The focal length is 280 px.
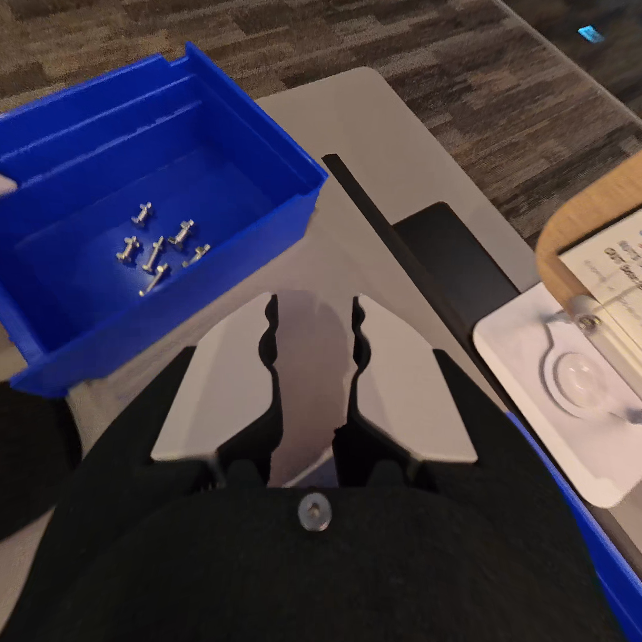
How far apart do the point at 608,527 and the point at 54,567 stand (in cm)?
45.4

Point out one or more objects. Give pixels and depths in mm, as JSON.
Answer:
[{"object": "wooden-rimmed board", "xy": [559, 238], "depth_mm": 203}, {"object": "white tray", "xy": [538, 402], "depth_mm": 318}, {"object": "black strip", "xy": [380, 220], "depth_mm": 369}, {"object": "bin", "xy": [165, 328], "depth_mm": 274}, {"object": "bolts", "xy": [158, 245], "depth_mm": 306}]

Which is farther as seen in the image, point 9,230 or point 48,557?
point 9,230

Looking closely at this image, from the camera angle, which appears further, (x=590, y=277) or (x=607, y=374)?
(x=607, y=374)

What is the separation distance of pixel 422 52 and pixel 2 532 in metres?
2.450

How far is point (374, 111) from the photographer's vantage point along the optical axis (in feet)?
1.402

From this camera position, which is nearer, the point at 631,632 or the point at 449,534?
the point at 449,534

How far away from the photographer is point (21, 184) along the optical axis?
263 mm

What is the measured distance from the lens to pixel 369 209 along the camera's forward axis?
373 mm

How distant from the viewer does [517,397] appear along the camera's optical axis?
0.316 m

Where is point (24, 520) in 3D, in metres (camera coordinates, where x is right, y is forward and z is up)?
(-0.239, 0.221, -0.161)

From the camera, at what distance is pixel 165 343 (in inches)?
11.40

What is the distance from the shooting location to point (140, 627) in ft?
0.121

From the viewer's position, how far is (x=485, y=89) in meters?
1.627

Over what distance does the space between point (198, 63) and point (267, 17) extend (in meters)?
1.995

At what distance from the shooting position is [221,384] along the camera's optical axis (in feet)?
0.256

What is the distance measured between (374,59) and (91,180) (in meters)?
1.946

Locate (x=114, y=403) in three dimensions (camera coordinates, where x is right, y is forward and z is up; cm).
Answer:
(-20.1, 26.8, -8.1)
